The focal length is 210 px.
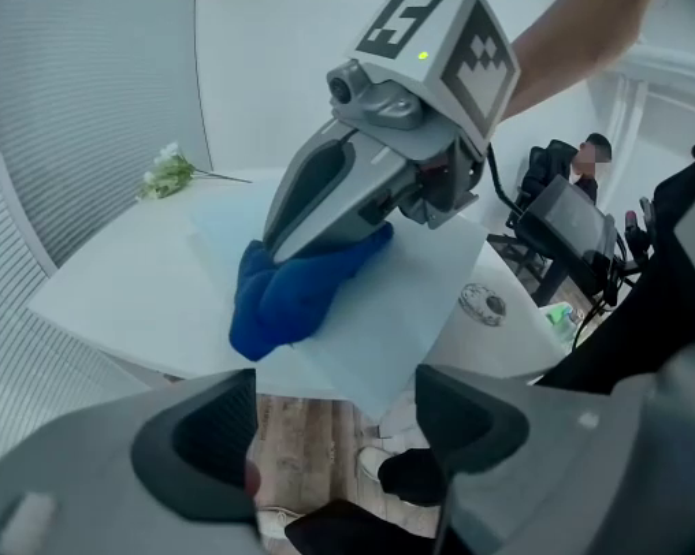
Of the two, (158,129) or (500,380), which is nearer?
(500,380)

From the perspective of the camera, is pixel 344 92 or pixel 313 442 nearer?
pixel 344 92

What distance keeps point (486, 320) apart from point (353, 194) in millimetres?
206

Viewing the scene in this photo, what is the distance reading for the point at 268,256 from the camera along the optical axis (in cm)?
13.3

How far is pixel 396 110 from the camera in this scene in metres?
0.100

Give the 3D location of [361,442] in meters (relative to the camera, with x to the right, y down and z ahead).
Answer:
(0.065, 0.649, 0.698)

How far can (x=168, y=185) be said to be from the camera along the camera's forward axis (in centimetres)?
37.5

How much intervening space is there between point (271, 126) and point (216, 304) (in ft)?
4.261

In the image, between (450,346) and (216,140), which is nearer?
(450,346)

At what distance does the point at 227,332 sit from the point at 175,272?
0.133 meters

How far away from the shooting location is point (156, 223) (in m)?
0.300

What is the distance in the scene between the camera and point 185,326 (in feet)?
0.540

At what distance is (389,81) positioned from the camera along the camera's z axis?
0.098 m

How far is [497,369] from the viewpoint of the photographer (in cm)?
16.7

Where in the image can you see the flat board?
(400, 298)

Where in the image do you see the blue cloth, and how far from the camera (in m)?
(298, 291), 0.120 m

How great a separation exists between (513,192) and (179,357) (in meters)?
2.393

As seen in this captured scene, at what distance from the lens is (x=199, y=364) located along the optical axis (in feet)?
0.464

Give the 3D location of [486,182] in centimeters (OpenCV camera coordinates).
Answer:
(119.6, -79.0, 149.0)
